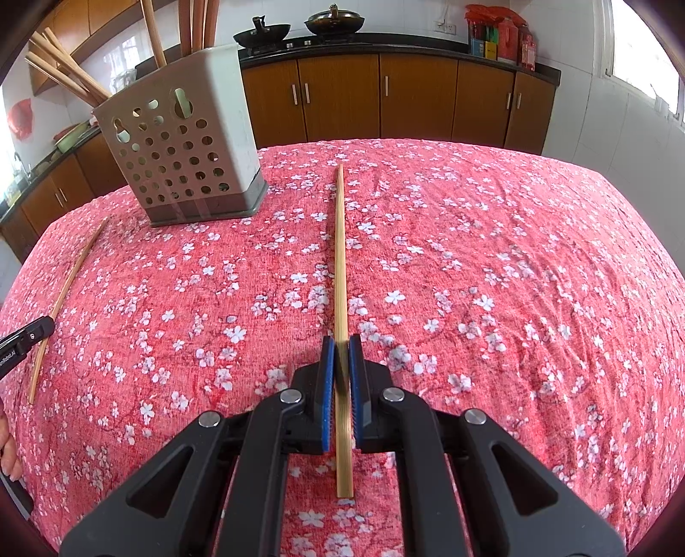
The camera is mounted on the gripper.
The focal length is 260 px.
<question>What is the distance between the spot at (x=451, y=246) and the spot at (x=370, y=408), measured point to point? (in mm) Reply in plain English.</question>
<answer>The spot at (x=370, y=408) lies at a distance from the spot at (x=451, y=246) of about 133 millimetres.</answer>
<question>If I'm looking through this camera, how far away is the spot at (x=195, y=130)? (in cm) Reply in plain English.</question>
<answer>In this image, the depth of the spot at (x=195, y=130) is roughly 14.2 centimetres.</answer>
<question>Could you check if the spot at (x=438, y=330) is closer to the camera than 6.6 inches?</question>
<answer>yes</answer>
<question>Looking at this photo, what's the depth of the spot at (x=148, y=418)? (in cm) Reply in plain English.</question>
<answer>The z-distance from the camera to the spot at (x=148, y=418) is 10.0 centimetres.</answer>
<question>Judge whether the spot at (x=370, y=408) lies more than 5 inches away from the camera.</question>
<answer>no</answer>
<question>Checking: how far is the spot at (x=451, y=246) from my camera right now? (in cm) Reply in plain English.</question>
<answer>The distance between the lens and the spot at (x=451, y=246) is 17.0 centimetres.</answer>
